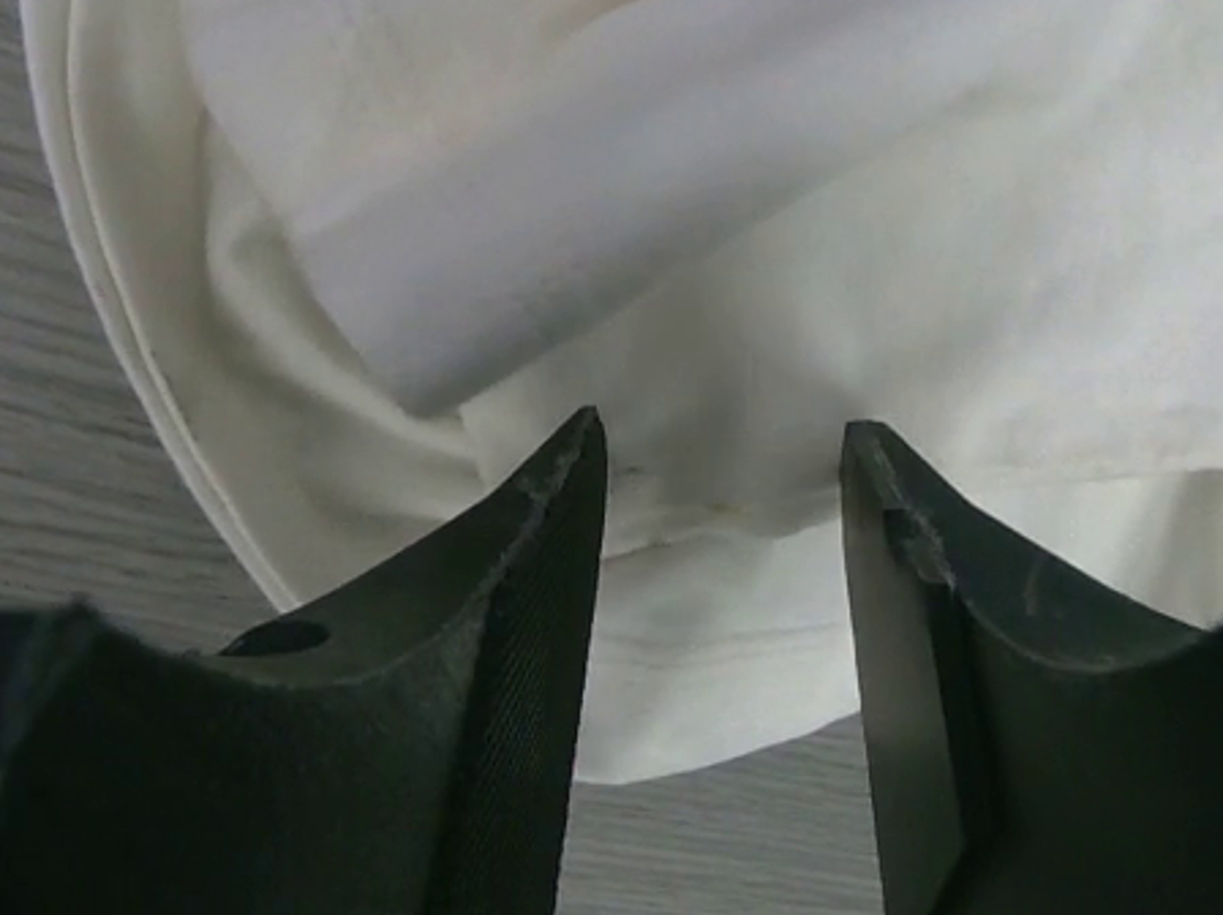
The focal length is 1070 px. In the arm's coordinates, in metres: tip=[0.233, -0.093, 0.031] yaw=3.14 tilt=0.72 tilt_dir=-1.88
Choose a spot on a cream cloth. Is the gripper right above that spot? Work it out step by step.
Cream cloth: pixel (513, 63)
Going straight down, the gripper lands at: (716, 427)
Error right in the picture ~ -0.027 m
Error up in the picture ~ 0.051 m
Picture right, in the arm's axes = (cos(yaw), sin(yaw)) = (cos(3.14), sin(3.14)) = (-1.000, 0.002)
Picture up, in the arm's axes = (-sin(yaw), cos(yaw)) = (-0.002, -1.000)
Move = error right * picture right + error up * picture up = -0.027 * (-1.000, 0.002) + 0.051 * (-0.002, -1.000) = (0.027, -0.051) m
Goal = tip + move = (0.233, -0.093) + (0.027, -0.051) = (0.260, -0.144) m
Length of the move = sqrt(0.027**2 + (-0.051)**2) = 0.058 m
Lined up (within 0.02 m)? 0.058 >= 0.02, so no
